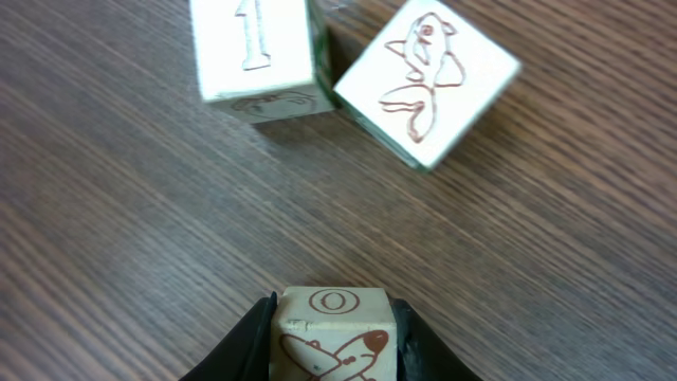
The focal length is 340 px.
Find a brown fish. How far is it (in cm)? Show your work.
Position in the image: (424, 78)
Edge pixels: (392, 111), (450, 24)
Span in pixels = sqrt((450 - 392)^2 + (111 - 24)^2) = 105 px
Physical span ≈ 2.3 cm
Distance from the camera = focal length * physical span / span in pixels = 340 * 2.3 / 105 = 7.4 cm
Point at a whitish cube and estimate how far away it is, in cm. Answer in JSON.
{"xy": [333, 316], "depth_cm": 8.1}
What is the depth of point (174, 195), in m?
0.121
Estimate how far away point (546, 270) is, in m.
0.101
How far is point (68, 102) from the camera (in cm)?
12.9
